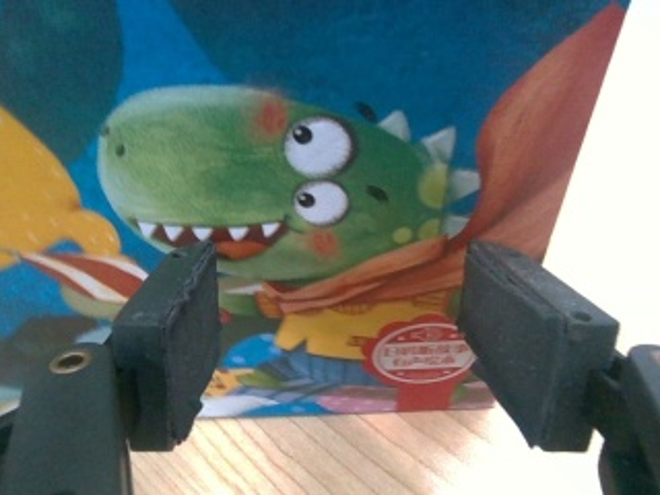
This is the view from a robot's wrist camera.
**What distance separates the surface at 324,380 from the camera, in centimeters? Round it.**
approx. 15 cm

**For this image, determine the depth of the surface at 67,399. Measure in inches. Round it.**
approx. 2 in

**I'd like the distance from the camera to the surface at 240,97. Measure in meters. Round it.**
approx. 0.08 m

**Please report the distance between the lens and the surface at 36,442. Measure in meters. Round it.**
approx. 0.05 m

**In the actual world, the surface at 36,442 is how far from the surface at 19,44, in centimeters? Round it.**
approx. 6 cm

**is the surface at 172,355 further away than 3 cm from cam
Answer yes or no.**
yes

